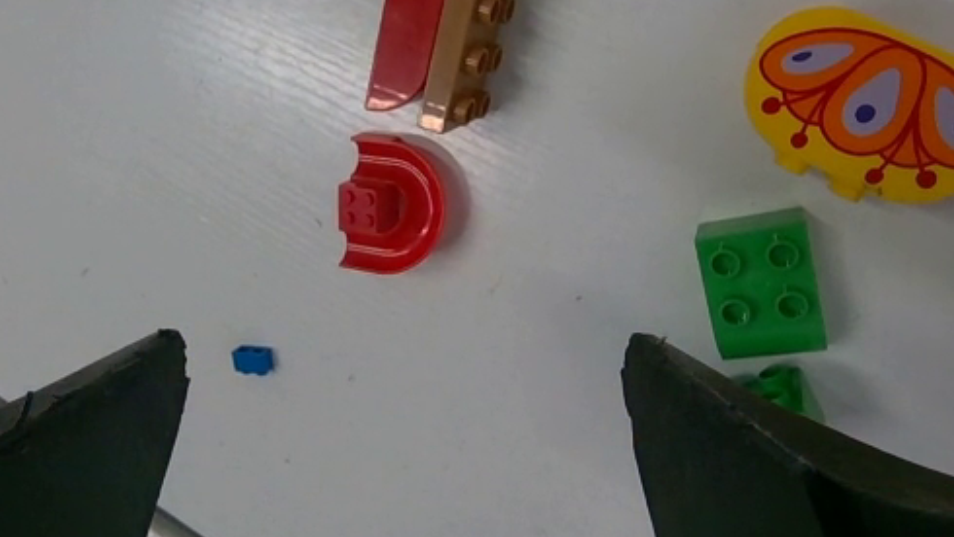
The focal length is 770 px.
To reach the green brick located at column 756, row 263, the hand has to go right.
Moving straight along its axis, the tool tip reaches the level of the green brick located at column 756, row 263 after 6.4 cm.
